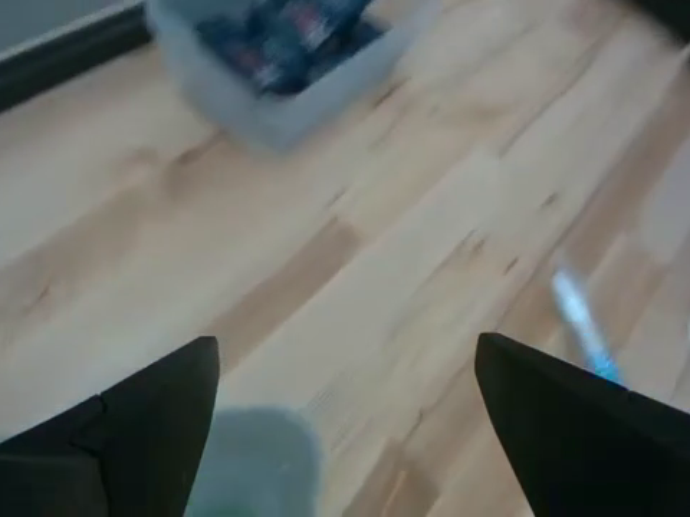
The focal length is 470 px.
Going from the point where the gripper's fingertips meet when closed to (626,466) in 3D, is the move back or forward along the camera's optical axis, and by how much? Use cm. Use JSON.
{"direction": "back", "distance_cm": 4.3}

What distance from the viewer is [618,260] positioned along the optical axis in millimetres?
376

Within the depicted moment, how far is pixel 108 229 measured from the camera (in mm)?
273

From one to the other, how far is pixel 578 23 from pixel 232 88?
41.8 cm

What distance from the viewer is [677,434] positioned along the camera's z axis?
65 millimetres

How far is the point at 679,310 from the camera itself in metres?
0.370

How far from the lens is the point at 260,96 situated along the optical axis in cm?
26.4

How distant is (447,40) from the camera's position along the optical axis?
43.8 cm

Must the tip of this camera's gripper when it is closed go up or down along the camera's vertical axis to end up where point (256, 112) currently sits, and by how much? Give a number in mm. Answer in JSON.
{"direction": "up", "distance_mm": 108}

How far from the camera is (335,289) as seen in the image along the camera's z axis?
29.8 centimetres

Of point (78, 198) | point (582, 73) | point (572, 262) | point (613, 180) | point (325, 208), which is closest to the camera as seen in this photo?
point (78, 198)

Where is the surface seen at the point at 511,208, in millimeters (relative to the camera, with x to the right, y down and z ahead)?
(127, -38, 369)

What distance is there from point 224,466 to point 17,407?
0.109 metres

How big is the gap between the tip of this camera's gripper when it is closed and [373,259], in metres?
0.207

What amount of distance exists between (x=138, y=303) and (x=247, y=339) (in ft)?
0.217

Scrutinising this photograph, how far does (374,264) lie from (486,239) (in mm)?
93

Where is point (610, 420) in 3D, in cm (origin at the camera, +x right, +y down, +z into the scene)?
(3.8, 2.3, 6.9)

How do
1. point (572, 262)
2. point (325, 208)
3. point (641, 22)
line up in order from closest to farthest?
point (325, 208) → point (572, 262) → point (641, 22)

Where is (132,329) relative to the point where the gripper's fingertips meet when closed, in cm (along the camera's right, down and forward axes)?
(-12.1, 2.0, 14.3)

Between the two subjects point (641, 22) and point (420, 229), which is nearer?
point (420, 229)

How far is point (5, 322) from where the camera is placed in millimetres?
235

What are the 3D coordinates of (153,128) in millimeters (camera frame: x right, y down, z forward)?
(-132, -89, 311)

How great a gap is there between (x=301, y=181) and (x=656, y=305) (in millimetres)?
282

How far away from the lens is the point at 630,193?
414mm

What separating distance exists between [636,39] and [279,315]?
506mm

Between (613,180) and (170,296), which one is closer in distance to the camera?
(170,296)

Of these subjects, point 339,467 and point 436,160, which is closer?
point 339,467
